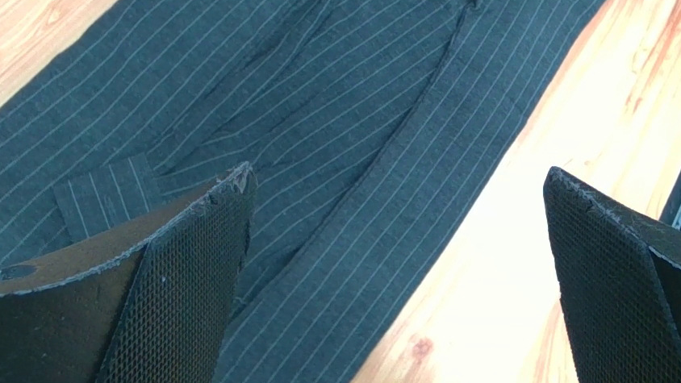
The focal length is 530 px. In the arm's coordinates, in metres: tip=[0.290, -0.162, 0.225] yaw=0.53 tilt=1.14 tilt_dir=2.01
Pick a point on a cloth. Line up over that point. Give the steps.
Cloth: pixel (362, 38)
Spot straight below the gripper: (340, 220)
Error right in the image ~ 0.011 m
Error up in the image ~ 0.129 m
Image right, in the arm's axes = (cos(yaw), sin(yaw)) = (cos(0.53), sin(0.53)) = (0.863, 0.506)
Image up, in the arm's axes = (-sin(yaw), cos(yaw)) = (-0.506, 0.863)
Move = error right * image right + error up * image up = 0.011 * (0.863, 0.506) + 0.129 * (-0.506, 0.863) = (-0.056, 0.117) m
Target = tip + move = (0.290, -0.162) + (-0.056, 0.117) = (0.234, -0.045) m
Length of the move = sqrt((-0.056)**2 + 0.117**2) = 0.130 m
Lined up already (within 0.02 m)? 0.130 >= 0.02, so no
